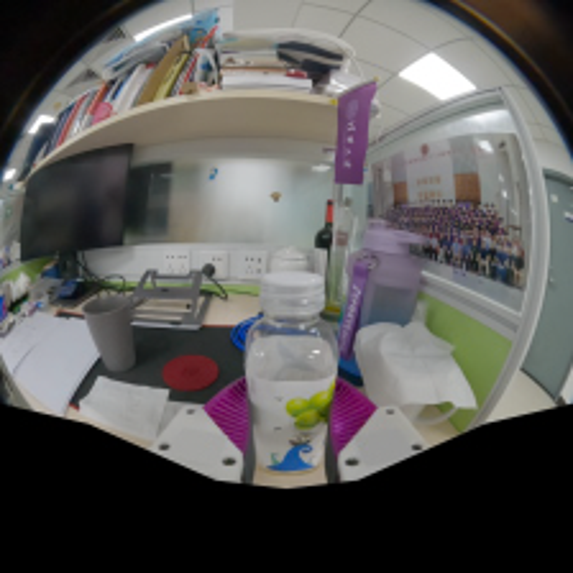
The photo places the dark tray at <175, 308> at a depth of 51 centimetres.
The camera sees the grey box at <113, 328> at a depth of 23 centimetres.
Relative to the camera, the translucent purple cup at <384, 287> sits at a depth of 26 centimetres.
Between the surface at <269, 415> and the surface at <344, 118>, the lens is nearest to the surface at <269, 415>.
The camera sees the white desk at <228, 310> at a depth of 53 centimetres.
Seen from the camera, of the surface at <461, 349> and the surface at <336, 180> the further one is the surface at <336, 180>.
